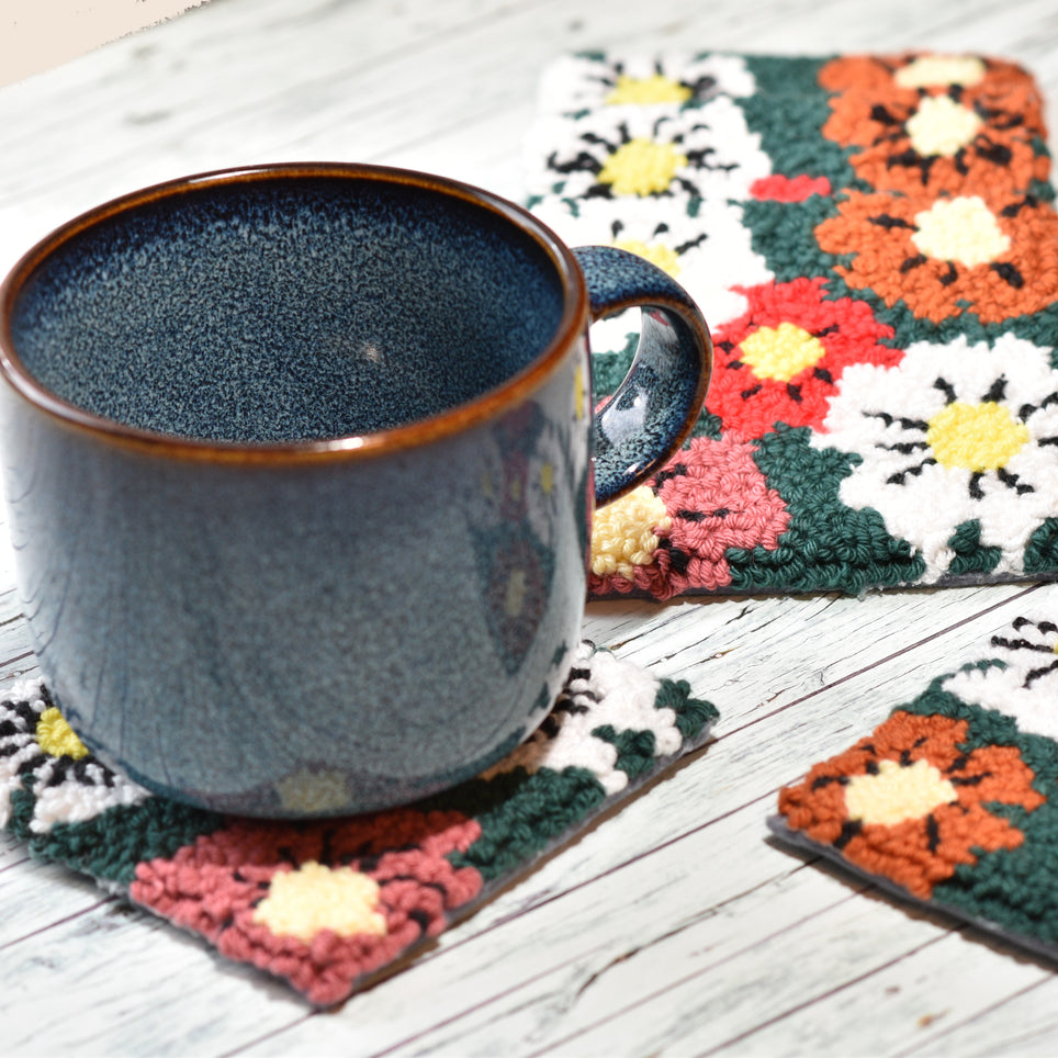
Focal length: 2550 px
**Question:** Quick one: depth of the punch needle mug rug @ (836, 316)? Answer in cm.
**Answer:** Approx. 56.0 centimeters.

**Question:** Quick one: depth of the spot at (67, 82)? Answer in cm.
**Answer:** Approx. 67.3 centimeters.

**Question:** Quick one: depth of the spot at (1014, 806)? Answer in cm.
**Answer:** Approx. 43.9 centimeters.

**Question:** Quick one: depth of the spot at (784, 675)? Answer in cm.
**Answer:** Approx. 47.9 centimeters.

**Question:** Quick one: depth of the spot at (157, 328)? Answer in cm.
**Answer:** Approx. 44.0 centimeters.

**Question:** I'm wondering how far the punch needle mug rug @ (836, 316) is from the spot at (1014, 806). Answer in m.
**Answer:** Approx. 0.156 meters.

